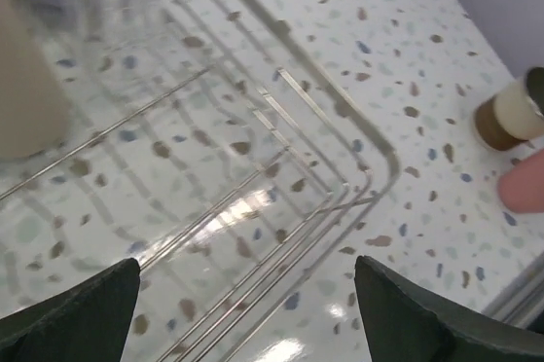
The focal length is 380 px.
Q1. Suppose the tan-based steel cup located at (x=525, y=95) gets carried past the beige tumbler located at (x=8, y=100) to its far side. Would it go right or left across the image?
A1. left

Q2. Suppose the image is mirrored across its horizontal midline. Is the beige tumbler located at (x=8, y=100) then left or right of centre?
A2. left

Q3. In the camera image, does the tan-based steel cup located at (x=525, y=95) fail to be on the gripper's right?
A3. no

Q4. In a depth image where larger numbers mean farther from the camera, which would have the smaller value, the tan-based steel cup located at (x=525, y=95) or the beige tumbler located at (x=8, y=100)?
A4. the beige tumbler

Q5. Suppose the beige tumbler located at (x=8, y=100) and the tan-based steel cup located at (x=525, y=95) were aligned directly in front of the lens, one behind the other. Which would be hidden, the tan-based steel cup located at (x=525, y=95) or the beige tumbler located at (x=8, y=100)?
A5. the tan-based steel cup

